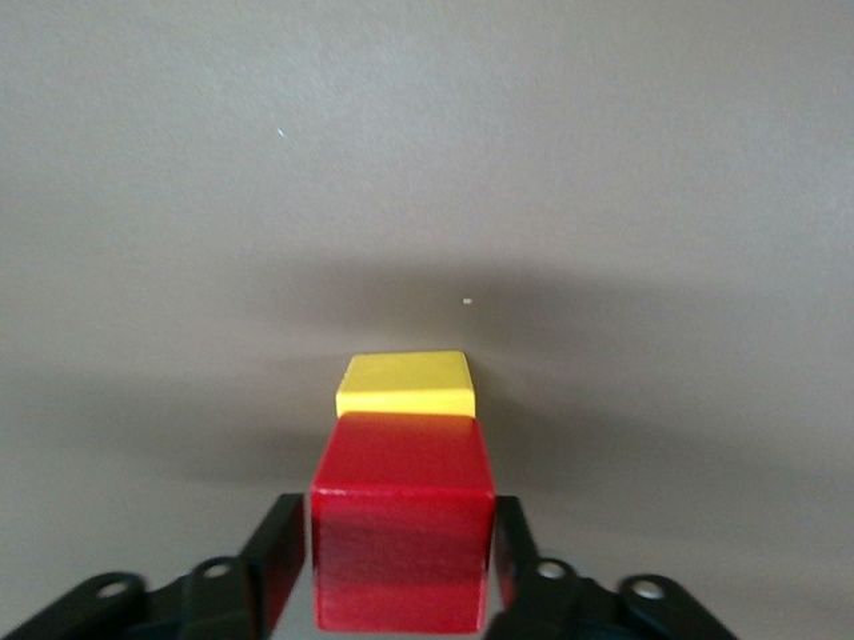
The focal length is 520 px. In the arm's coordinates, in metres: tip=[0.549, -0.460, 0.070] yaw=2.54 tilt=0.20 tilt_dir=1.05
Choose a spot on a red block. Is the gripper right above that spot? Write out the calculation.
Red block: at (402, 539)
Spot straight below the gripper: (398, 521)
Offset right in the image ≈ 0.002 m
Offset up in the image ≈ 0.015 m, ignoring height (the point only appears below the landing spot because of the viewpoint)
Image right, in the arm's axes = (cos(yaw), sin(yaw)) = (cos(2.54), sin(2.54)) = (-0.824, 0.566)
Image up, in the arm's axes = (-sin(yaw), cos(yaw)) = (-0.566, -0.824)
Move = offset right × image right + offset up × image up = 0.002 × (-0.824, 0.566) + 0.015 × (-0.566, -0.824) = (-0.010, -0.011) m
New position = tip + move = (0.549, -0.460) + (-0.010, -0.011) = (0.539, -0.471) m
Distance to move = √((-0.010)² + (-0.011)²) = 0.015 m
Lined up (within 0.02 m)? 0.015 < 0.02, so yes
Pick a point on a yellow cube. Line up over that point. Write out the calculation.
Yellow cube: at (407, 384)
Spot straight below the gripper: (398, 521)
Offset right in the image ≈ 0.003 m
Offset up in the image ≈ 0.032 m
Image right, in the arm's axes = (cos(yaw), sin(yaw)) = (cos(2.54), sin(2.54)) = (-0.824, 0.566)
Image up, in the arm's axes = (-sin(yaw), cos(yaw)) = (-0.566, -0.824)
Move = offset right × image right + offset up × image up = 0.003 × (-0.824, 0.566) + 0.032 × (-0.566, -0.824) = (-0.021, -0.025) m
New position = tip + move = (0.549, -0.460) + (-0.021, -0.025) = (0.528, -0.485) m
Distance to move = √((-0.021)² + (-0.025)²) = 0.033 m
Already lined up (within 0.02 m)? 0.033 ≥ 0.02, so no
